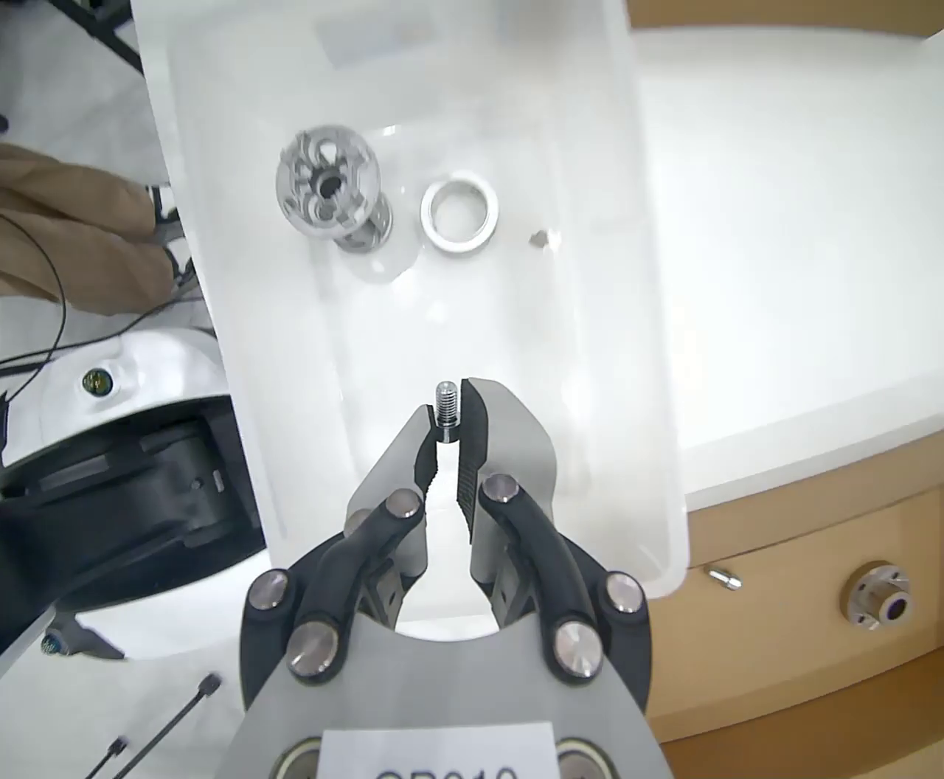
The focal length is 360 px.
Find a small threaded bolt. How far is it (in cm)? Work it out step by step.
Pixel: (447, 393)
Edges: (446, 380), (447, 442)
Size in pixels = √((447 - 446)² + (442 - 380)²) = 62 px
Actual size ≈ 2.0 cm
Depth = focal length × actual size / size in pixels = 360 × 2.0 / 62 = 11.6 cm
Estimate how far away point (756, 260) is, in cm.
22.4
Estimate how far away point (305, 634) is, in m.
0.06
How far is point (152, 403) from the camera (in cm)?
51.0
